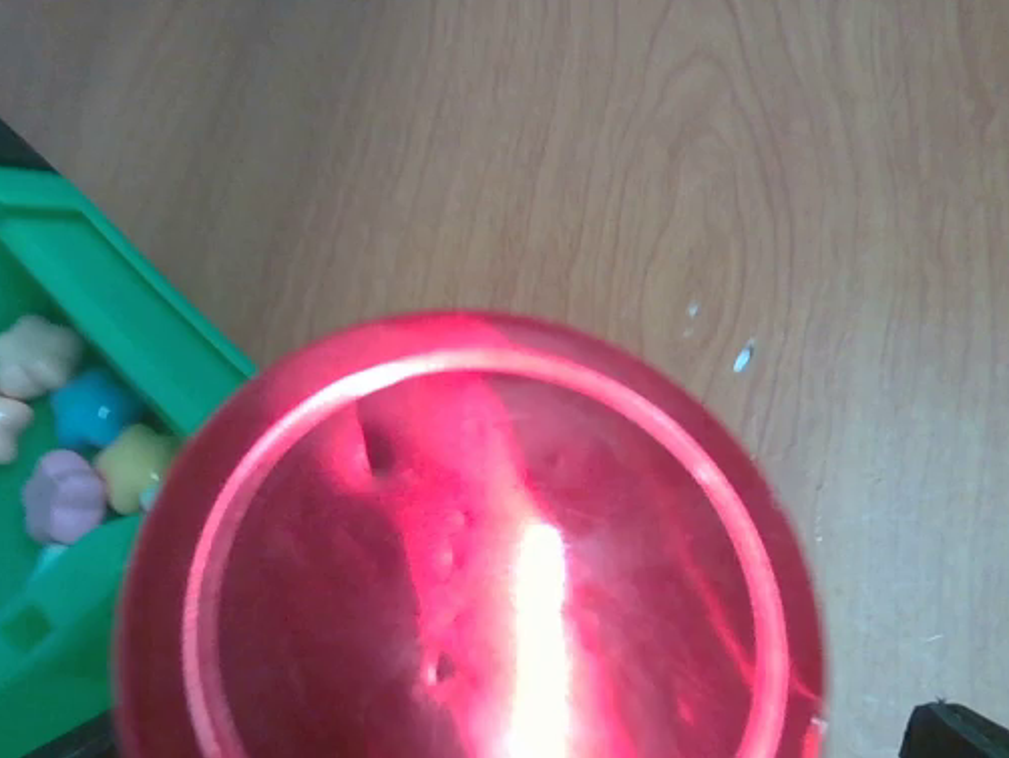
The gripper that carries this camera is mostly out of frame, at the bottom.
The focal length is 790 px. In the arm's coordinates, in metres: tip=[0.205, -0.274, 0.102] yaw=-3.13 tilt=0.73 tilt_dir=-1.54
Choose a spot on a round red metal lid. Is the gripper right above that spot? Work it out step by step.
Round red metal lid: at (471, 644)
Spot straight below the gripper: (539, 755)
Error right in the picture ≈ -0.006 m
Error up in the picture ≈ 0.011 m
Picture right, in the arm's axes = (cos(yaw), sin(yaw)) = (cos(-3.13), sin(-3.13)) = (-1.000, -0.012)
Picture up, in the arm's axes = (-sin(yaw), cos(yaw)) = (0.012, -1.000)
Move = error right × picture right + error up × picture up = -0.006 × (-1.000, -0.012) + 0.011 × (0.012, -1.000) = (0.006, -0.011) m
New position = tip + move = (0.205, -0.274) + (0.006, -0.011) = (0.211, -0.285) m
Length of the move = √(0.006² + (-0.011)²) = 0.013 m
Lined up (within 0.02 m)? 0.013 < 0.02, so yes
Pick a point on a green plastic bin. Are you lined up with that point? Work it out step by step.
Green plastic bin: at (3, 640)
Spot straight below the gripper: (539, 755)
Error right in the picture ≈ -0.083 m
Error up in the picture ≈ 0.016 m
Picture right, in the arm's axes = (cos(yaw), sin(yaw)) = (cos(-3.13), sin(-3.13)) = (-1.000, -0.012)
Picture up, in the arm's axes = (-sin(yaw), cos(yaw)) = (0.012, -1.000)
Move = error right × picture right + error up × picture up = -0.083 × (-1.000, -0.012) + 0.016 × (0.012, -1.000) = (0.083, -0.015) m
New position = tip + move = (0.205, -0.274) + (0.083, -0.015) = (0.288, -0.289) m
Length of the move = √(0.083² + (-0.015)²) = 0.084 m
Lined up (within 0.02 m)? 0.084 ≥ 0.02, so no
